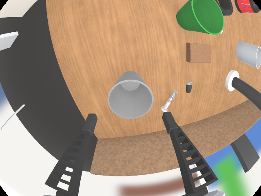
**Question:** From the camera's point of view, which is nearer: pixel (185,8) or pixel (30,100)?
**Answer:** pixel (185,8)

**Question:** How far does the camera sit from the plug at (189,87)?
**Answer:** ~25.7cm

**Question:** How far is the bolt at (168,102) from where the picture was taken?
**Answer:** ~27.7cm

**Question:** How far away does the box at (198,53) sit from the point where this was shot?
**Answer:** ~19.3cm

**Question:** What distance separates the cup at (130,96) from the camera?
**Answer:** ~24.9cm

